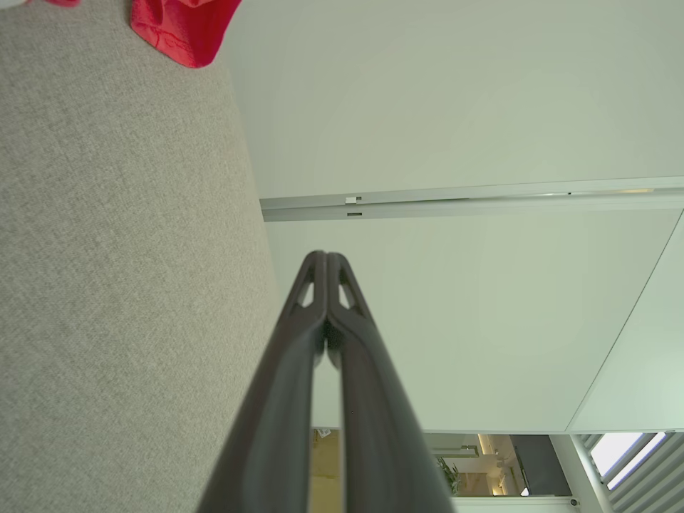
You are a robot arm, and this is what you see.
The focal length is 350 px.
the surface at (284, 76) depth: 546 mm.
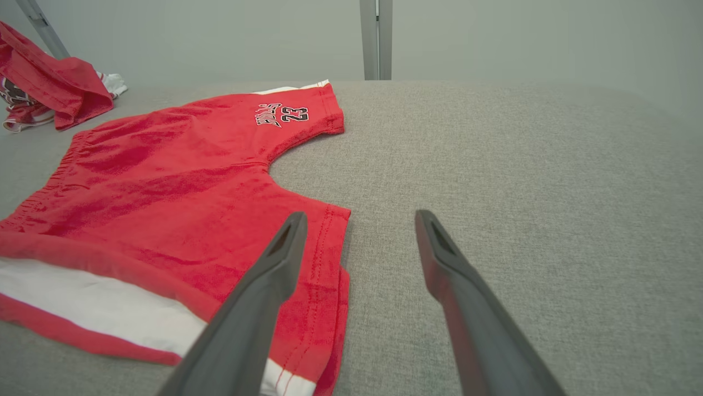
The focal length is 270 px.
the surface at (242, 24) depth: 614 mm.
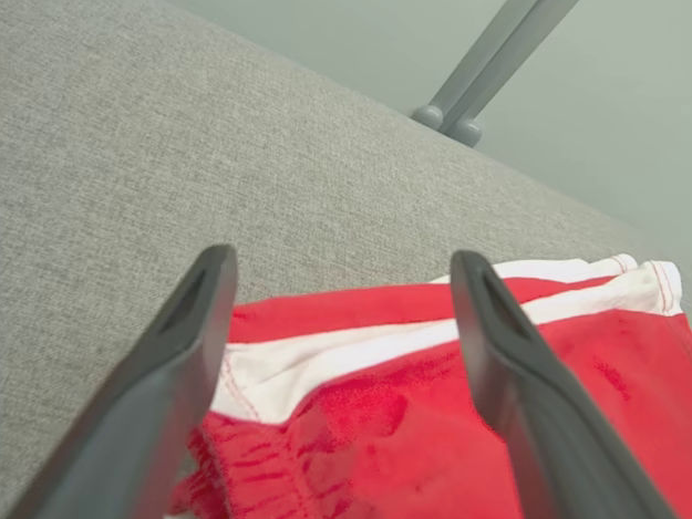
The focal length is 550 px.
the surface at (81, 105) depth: 192 mm.
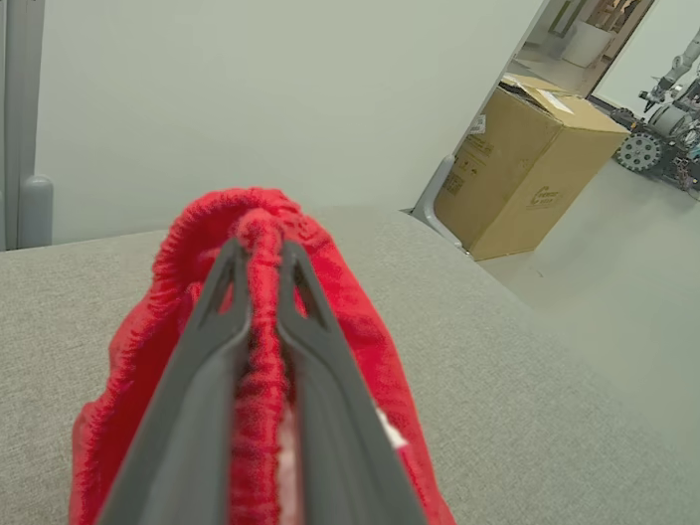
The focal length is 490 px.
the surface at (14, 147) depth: 475 mm.
